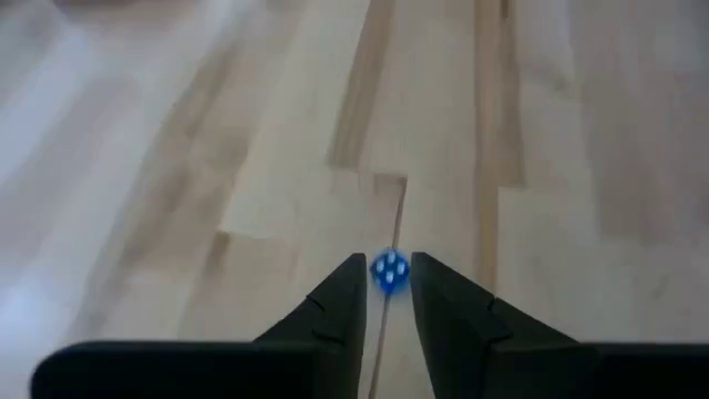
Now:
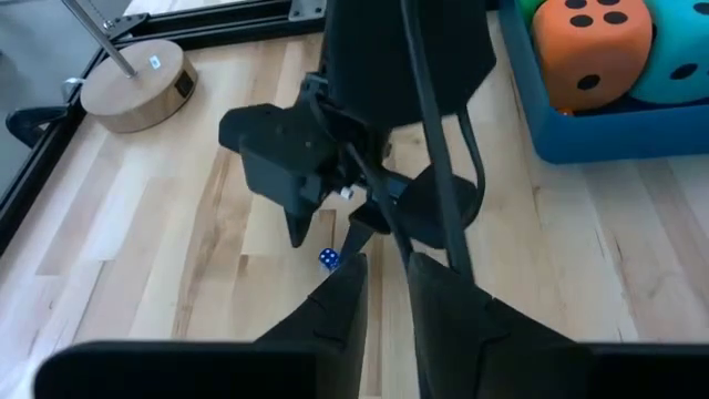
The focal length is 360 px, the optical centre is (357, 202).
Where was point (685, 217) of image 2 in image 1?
out of view
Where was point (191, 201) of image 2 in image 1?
[149, 122]
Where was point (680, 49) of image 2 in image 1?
out of view
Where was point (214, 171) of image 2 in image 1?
[198, 80]
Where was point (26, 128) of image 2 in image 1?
out of view
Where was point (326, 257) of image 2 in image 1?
[387, 271]
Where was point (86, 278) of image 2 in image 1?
out of view
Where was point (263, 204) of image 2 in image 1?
[272, 147]
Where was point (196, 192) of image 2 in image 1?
[161, 109]
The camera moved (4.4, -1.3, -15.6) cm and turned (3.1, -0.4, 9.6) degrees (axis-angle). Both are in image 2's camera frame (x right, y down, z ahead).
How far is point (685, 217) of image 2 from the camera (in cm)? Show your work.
In image 1: out of view, so can't triangulate
Depth by eye ≈ 28.0 cm
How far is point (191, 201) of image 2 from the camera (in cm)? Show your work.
In image 1: (149, 122)
Lens distortion: small
Without the rotation = (149, 122) rotated by (-3.1, 0.4, -9.6) degrees = (145, 177)
Shift in x = 145 - 191 = -46 px
Pixels from centre = 145 - 357 = -212 px
Depth = (focal length × move right - pixels from centre × move ahead) / shift = (360 × 4.4 - (-212) × (-15.6)) / (-46) = (1584 - 3307.2) / (-46) = -1723.2 / (-46) = 37.5 cm
